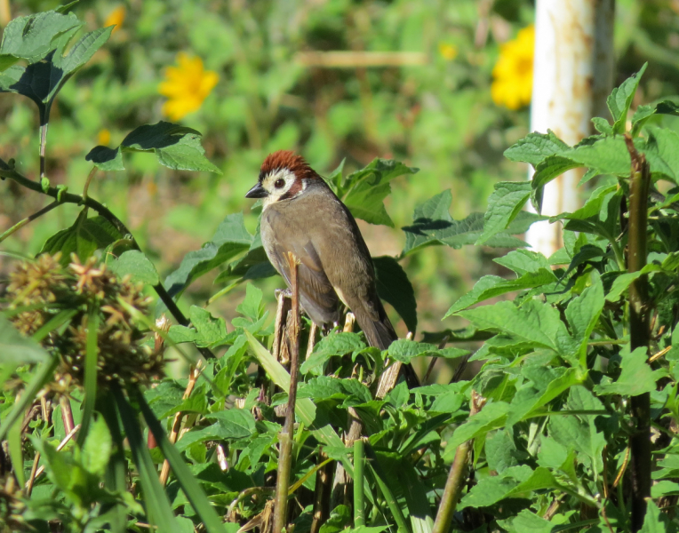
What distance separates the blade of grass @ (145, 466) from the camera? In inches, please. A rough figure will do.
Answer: 22 in.
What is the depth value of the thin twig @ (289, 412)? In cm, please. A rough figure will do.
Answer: 66 cm.
